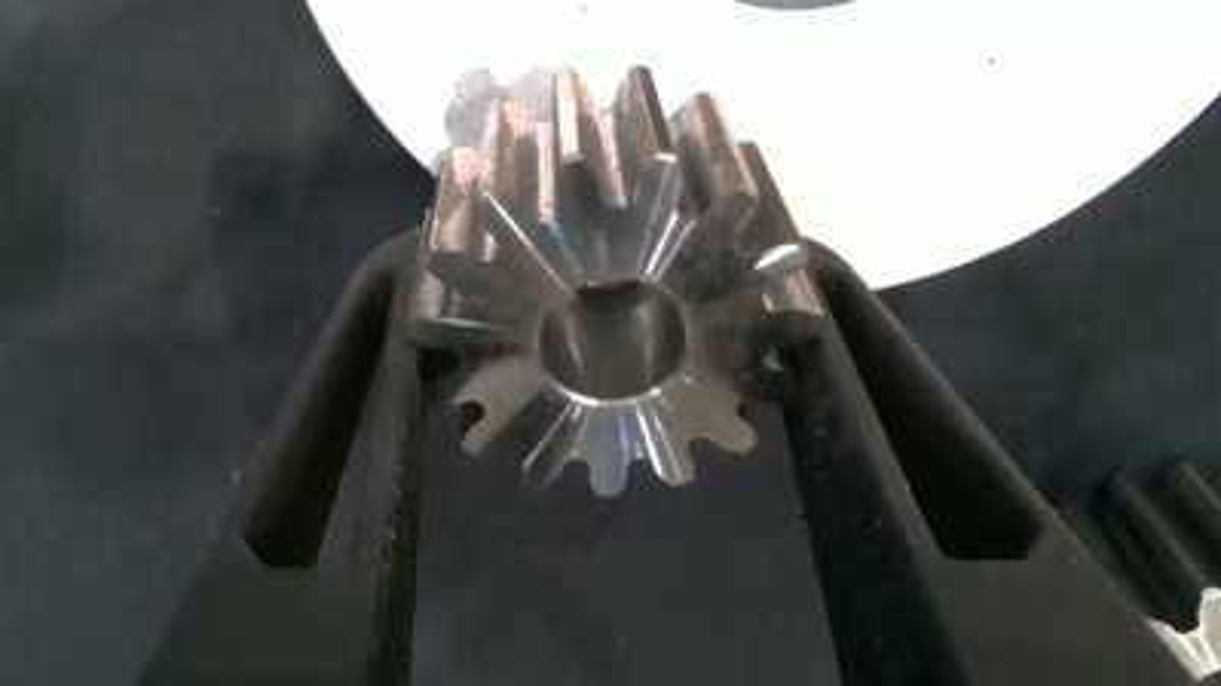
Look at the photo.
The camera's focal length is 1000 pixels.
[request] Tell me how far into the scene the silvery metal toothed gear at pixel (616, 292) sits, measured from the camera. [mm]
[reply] 103 millimeters
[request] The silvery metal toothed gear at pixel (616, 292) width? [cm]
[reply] 3.9 centimeters
